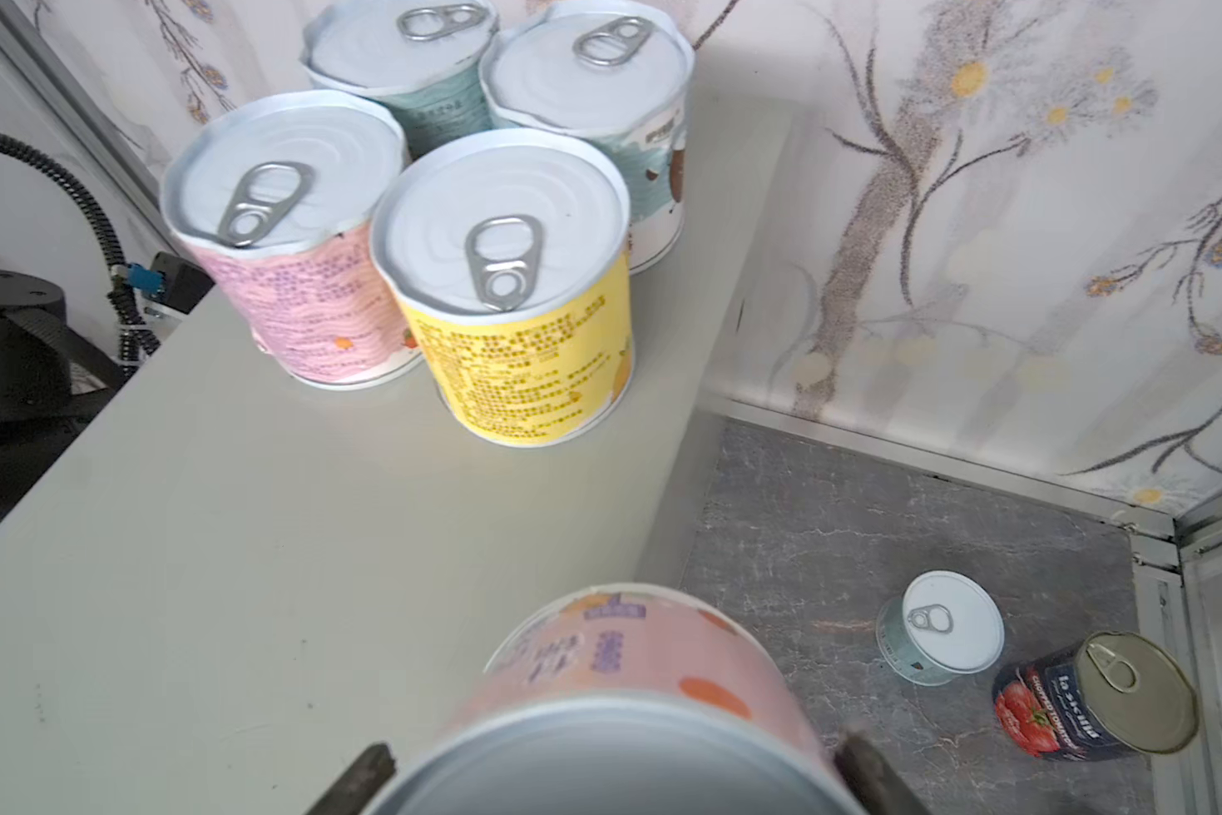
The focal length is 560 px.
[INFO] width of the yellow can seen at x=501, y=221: 2.6 inches
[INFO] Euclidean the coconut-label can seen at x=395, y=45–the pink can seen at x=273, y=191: 3.1 inches
